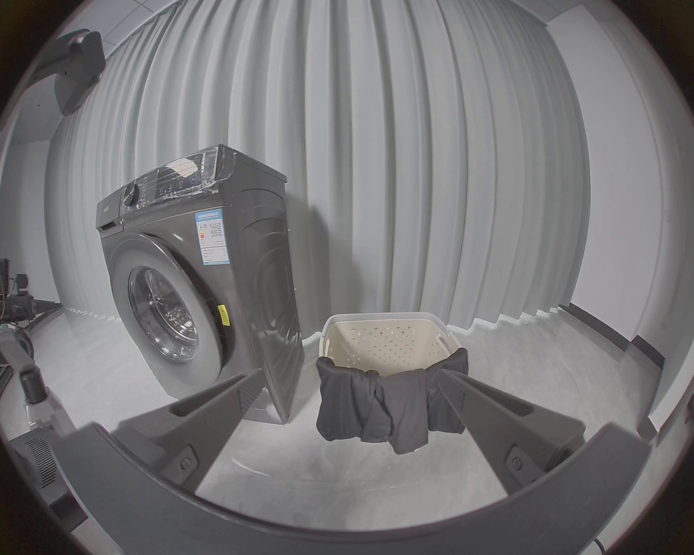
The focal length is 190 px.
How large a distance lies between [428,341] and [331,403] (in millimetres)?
408

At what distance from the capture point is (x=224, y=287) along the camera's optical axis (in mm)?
366

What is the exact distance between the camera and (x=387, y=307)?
1.036 m

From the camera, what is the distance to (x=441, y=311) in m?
1.004

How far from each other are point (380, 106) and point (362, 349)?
1048mm

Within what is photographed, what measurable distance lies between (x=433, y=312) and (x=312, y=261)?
2.440 ft

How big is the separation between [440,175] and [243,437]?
1.405m

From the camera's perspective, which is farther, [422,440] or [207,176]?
[422,440]

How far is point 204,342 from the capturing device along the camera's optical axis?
1.236ft

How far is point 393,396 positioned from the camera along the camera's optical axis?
0.402 m

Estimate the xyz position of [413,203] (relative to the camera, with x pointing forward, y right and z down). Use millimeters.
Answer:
(824, 312, -351)

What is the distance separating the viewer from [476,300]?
0.983 meters

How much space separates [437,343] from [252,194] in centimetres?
70.9

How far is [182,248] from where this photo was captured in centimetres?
33.4

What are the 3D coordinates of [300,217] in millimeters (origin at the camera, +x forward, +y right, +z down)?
(852, -223, -285)

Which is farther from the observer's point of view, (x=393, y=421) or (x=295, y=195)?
(x=295, y=195)

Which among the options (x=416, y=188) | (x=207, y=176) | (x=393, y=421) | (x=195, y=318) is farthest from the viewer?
(x=416, y=188)

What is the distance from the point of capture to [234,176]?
1.074 ft

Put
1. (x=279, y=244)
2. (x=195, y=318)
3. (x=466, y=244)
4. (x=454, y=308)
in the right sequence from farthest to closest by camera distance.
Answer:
(x=454, y=308), (x=466, y=244), (x=279, y=244), (x=195, y=318)

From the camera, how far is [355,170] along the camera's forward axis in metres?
0.827

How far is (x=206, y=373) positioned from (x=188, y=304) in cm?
21.8

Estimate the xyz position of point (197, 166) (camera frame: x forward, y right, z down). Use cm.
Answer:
(27.7, -29.9, -22.2)

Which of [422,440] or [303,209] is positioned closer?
[422,440]
